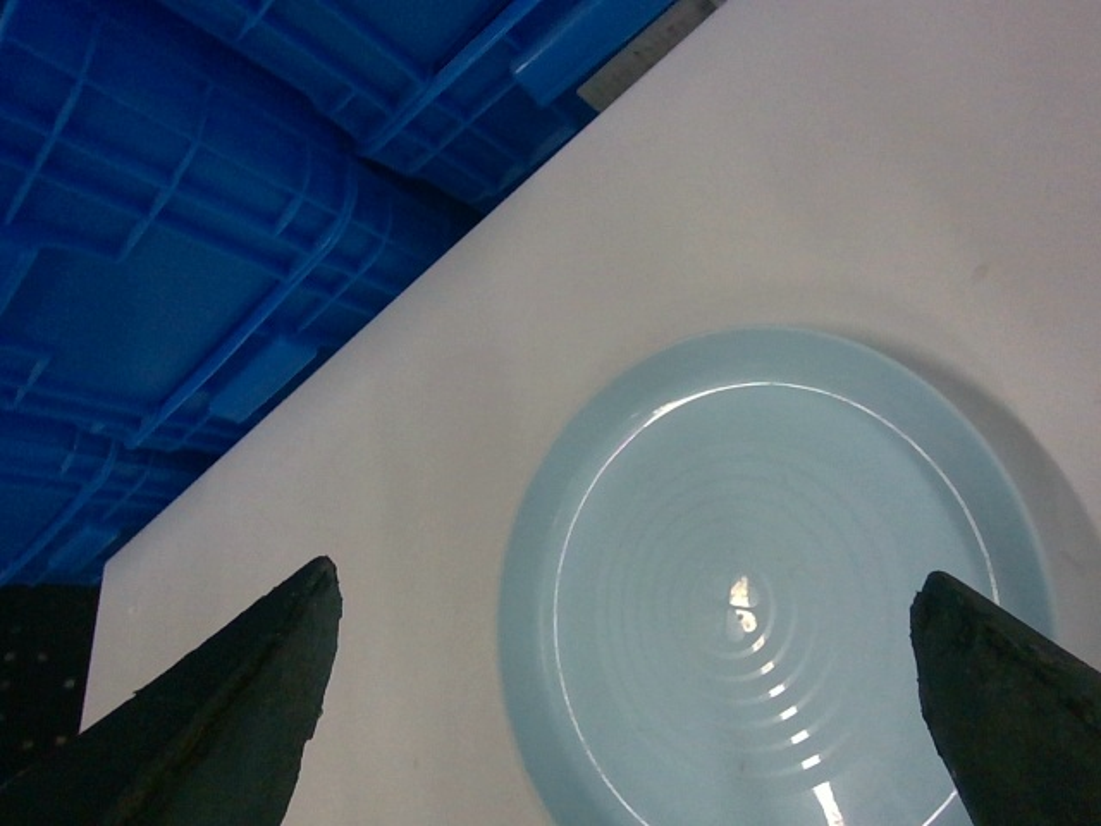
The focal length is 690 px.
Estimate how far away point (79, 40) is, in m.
0.292
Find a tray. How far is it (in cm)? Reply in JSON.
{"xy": [775, 587], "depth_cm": 22.5}
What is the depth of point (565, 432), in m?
0.298
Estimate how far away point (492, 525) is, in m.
0.321
